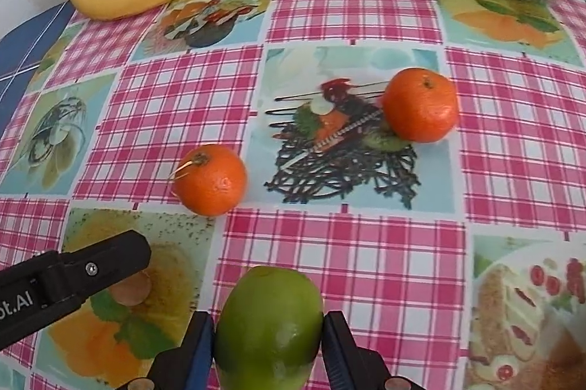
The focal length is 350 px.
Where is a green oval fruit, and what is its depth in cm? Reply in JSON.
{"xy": [269, 342], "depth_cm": 10.3}
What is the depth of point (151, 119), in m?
0.231
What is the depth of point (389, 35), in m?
0.200
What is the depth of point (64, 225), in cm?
22.0
